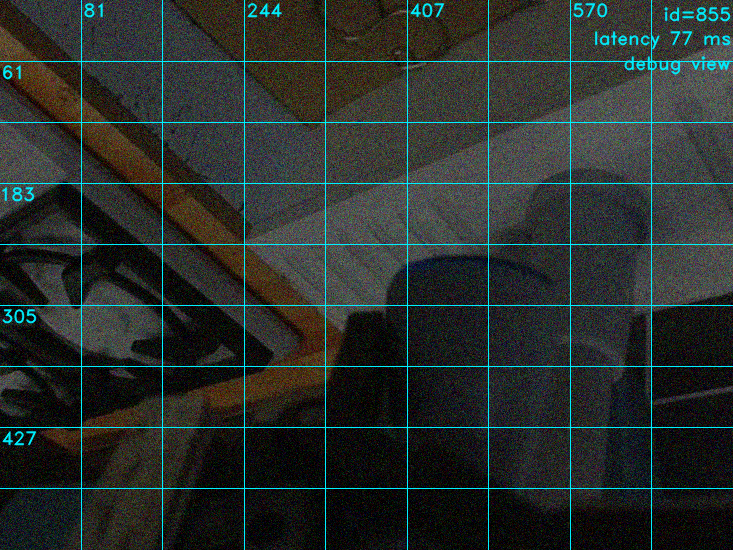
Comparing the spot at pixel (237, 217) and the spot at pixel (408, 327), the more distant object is the spot at pixel (237, 217).
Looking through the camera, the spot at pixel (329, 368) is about 469 mm away.
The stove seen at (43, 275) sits 440 mm from the camera.
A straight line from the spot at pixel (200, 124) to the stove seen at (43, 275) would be 123 mm long.
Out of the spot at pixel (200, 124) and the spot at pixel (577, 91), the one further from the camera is the spot at pixel (200, 124).
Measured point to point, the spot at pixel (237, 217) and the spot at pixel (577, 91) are 205 mm apart.
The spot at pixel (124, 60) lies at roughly 387 mm from the camera.
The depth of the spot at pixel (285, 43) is 412 mm.
